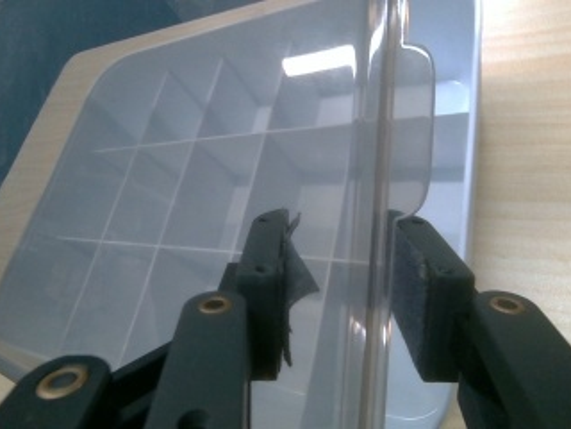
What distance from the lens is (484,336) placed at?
0.064 metres

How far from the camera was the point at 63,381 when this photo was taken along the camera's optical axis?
58mm

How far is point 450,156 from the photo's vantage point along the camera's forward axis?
218 mm

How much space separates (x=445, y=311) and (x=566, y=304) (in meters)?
0.141

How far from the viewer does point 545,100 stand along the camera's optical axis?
0.674 ft

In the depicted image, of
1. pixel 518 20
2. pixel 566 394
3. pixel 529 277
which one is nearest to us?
pixel 566 394

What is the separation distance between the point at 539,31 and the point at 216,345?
0.259m

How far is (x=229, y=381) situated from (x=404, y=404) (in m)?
0.173

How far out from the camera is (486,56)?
233mm

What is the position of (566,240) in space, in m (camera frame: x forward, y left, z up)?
(0.180, -0.135, -0.012)

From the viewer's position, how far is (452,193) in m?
0.213

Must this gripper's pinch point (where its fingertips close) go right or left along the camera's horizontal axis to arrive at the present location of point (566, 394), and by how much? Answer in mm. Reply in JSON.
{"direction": "right", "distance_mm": 25}

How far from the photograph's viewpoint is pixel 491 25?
0.238 metres

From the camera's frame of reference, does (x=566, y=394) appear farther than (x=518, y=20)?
No

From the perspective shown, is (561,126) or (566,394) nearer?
(566,394)

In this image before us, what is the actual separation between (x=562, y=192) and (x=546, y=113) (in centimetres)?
4.6

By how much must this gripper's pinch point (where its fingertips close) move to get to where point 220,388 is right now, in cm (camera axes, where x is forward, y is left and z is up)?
(-5.9, 2.2, -1.5)

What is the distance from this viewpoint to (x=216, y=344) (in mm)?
62

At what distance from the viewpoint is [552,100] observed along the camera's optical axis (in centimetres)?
20.4

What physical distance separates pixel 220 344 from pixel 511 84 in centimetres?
23.1

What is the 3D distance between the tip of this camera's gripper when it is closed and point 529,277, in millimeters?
130

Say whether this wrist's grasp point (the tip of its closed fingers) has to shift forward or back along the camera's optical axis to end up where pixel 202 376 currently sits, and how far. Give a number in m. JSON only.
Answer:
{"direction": "back", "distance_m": 0.057}

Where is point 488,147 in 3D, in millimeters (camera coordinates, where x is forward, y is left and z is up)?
(214, -115, 38)

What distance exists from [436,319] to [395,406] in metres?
0.146

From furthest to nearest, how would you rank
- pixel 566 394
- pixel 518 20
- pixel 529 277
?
pixel 518 20
pixel 529 277
pixel 566 394

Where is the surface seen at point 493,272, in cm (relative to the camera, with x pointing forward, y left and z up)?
(19.3, -10.6, -3.0)
